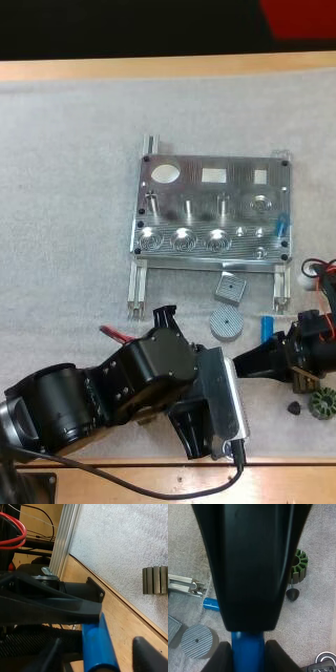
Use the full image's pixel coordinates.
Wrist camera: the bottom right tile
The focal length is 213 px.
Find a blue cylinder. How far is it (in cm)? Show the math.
Pixel: (247, 643)
Opposite edges: (232, 651), (264, 651)
Span in pixels = 264 - 232 = 32 px
Actual span: about 1.3 cm
Distance = focal length * actual span / span in pixels = 213 * 1.3 / 32 = 8.7 cm
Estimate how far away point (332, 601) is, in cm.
31.3
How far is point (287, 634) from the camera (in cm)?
31.2
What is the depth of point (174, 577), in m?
0.364
